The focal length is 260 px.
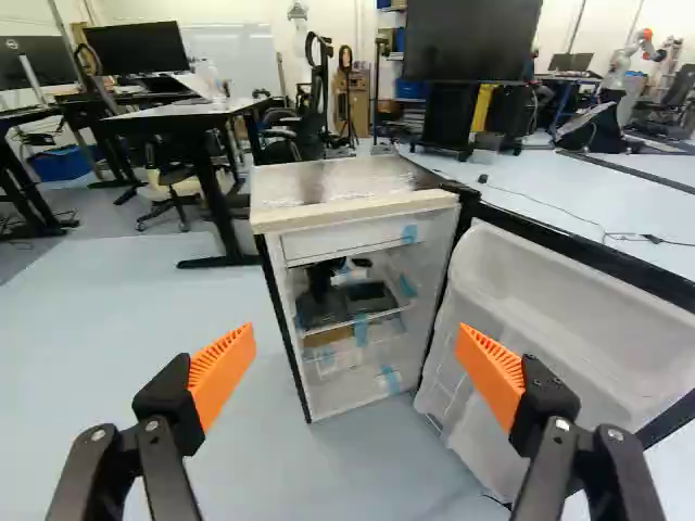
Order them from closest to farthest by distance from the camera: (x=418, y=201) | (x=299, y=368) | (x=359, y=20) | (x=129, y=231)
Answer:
1. (x=418, y=201)
2. (x=299, y=368)
3. (x=129, y=231)
4. (x=359, y=20)

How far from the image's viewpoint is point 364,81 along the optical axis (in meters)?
4.598

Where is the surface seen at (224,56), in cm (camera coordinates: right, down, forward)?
(-204.0, -329.1, 387.4)

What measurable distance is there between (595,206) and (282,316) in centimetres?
321.4

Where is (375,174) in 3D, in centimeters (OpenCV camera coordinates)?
(4.4, -25.6, 67.4)

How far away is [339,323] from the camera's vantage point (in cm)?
78.0

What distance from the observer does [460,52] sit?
3285 millimetres

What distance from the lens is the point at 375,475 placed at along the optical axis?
800mm

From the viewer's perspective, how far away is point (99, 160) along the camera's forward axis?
333.6cm

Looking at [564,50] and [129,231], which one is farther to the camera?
[564,50]

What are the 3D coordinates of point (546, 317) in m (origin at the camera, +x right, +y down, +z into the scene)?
(0.351, 0.084, 0.481)

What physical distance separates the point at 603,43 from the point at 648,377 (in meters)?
8.374

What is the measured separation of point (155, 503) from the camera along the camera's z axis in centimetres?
7.6

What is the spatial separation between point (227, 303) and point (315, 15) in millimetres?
5057

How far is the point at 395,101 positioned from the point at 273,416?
207.10 inches

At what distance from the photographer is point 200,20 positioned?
3658 mm

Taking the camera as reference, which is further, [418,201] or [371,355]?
[371,355]

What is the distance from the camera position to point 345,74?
3.708 metres

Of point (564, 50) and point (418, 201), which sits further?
point (564, 50)

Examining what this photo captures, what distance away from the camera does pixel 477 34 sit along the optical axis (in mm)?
3091

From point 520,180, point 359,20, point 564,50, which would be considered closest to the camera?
point 520,180

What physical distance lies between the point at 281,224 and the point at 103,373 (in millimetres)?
1244

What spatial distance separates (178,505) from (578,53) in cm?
784.5
